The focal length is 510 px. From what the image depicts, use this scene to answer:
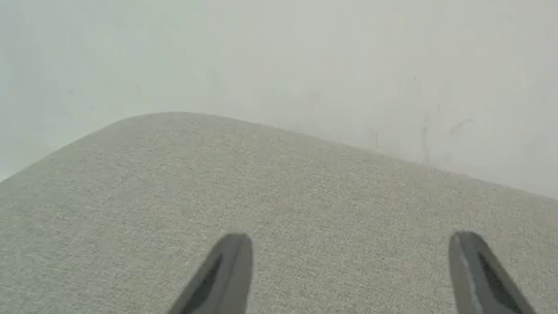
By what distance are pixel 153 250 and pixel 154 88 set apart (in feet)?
1.399

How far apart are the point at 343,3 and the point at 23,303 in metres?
0.408

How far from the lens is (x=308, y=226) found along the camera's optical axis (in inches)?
13.63

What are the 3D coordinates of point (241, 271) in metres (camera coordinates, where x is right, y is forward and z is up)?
(-0.007, 0.092, -0.020)

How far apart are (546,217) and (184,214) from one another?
0.268m

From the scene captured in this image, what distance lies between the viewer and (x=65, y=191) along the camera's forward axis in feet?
1.305

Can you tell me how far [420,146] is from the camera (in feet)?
1.927

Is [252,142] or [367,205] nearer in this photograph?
[367,205]

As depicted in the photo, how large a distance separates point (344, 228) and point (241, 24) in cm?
35.0

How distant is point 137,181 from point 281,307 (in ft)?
0.587

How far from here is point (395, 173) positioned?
16.84 inches

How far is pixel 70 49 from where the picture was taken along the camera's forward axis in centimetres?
74.5

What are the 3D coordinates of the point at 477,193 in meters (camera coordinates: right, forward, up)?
(0.161, 0.397, -0.030)

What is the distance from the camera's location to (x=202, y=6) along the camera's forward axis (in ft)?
2.057

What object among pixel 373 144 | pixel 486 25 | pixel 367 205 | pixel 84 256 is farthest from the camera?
pixel 373 144

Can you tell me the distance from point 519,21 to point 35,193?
0.448 meters

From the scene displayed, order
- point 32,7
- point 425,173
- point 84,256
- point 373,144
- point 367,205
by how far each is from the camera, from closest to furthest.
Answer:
point 84,256 < point 367,205 < point 425,173 < point 373,144 < point 32,7

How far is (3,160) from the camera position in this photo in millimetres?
924

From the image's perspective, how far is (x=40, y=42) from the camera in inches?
30.07

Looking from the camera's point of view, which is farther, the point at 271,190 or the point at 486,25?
the point at 486,25

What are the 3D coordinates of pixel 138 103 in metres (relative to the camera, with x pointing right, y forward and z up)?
(-0.188, 0.741, 0.072)

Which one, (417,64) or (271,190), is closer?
(271,190)

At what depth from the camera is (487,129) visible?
542 millimetres
